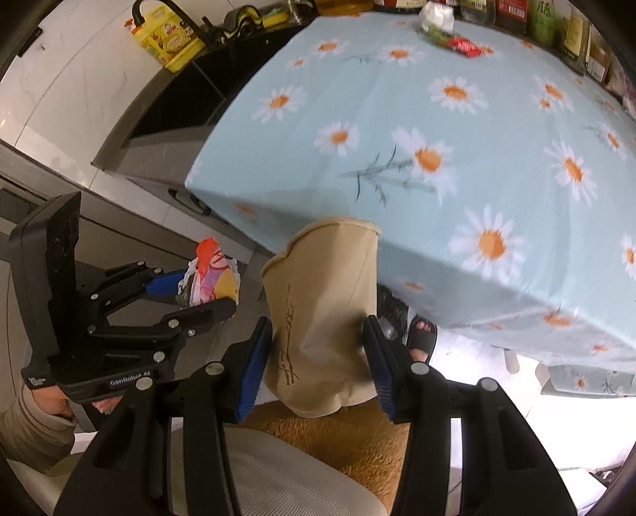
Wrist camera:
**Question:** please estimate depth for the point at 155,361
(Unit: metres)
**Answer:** The depth is 0.102 m.

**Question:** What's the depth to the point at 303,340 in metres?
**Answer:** Close to 0.092 m.

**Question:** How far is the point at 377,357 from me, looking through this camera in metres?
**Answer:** Its depth is about 0.089 m.

